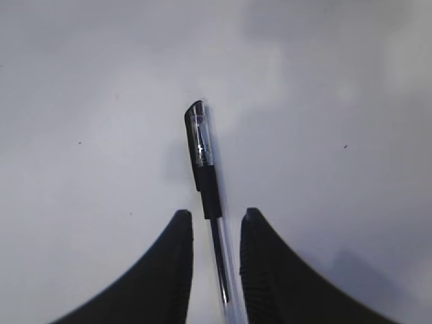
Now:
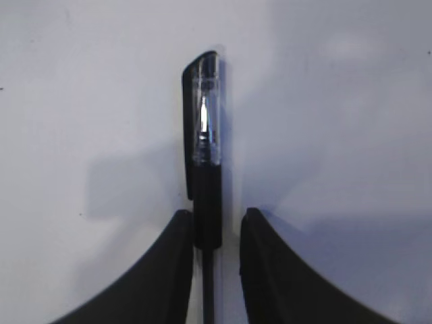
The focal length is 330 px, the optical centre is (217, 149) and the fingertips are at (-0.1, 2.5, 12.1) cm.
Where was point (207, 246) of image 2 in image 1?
[212, 217]
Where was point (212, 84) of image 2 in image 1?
[201, 118]
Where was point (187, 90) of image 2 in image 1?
[188, 124]
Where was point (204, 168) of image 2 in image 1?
[204, 167]
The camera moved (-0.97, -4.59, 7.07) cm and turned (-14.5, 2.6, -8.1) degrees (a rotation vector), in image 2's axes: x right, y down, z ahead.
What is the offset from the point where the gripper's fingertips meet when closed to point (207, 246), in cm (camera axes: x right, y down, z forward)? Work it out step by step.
Match in image 1: (212, 217)
Lens distortion: small
Corrected for the turn = (212, 217) rotated by (14.5, -2.6, 8.1) degrees = (194, 130)
Shift in y = 130 - 246 = -116 px
Pixels from centre = 130 - 149 = -19 px
Depth = (focal length * move down - pixels from centre * move ahead) / shift = (330 * (-4.59) - (-19) * 7.07) / (-116) = (-1514.7 - (-134.33)) / (-116) = -1380.37 / (-116) = 11.9 cm
Right of the camera = (x - centre x) * depth / focal length = (207 - 217) * 11.9 / 330 = -0.4 cm
Down from the camera = (y - centre y) * depth / focal length = (246 - 149) * 11.9 / 330 = 3.5 cm
Offset = (right, down, depth) - fingertips = (-0.4, 3.5, 11.9) - (-0.1, 2.5, 12.1) = (-0.3, 1.0, -0.2) cm
Would the fingertips close on that exact spot? yes
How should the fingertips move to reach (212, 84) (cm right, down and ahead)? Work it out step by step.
Match in image 1: (201, 118)
Lens distortion: small
Corrected for the turn = (201, 118) rotated by (14.5, -2.6, 8.1) degrees = (196, 27)
Shift in y = 27 - 84 = -57 px
Pixels from centre = 27 - 149 = -122 px
Depth = (focal length * move down - pixels from centre * move ahead) / shift = (330 * (-4.59) - (-122) * 7.07) / (-57) = (-1514.7 - (-862.54)) / (-57) = -652.16 / (-57) = 11.4 cm
Right of the camera = (x - centre x) * depth / focal length = (212 - 217) * 11.4 / 330 = -0.2 cm
Down from the camera = (y - centre y) * depth / focal length = (84 - 149) * 11.4 / 330 = -2.2 cm
Offset = (right, down, depth) - fingertips = (-0.2, -2.2, 11.4) - (-0.1, 2.5, 12.1) = (-0.1, -4.7, -0.7) cm
Would the fingertips close on that exact spot? no
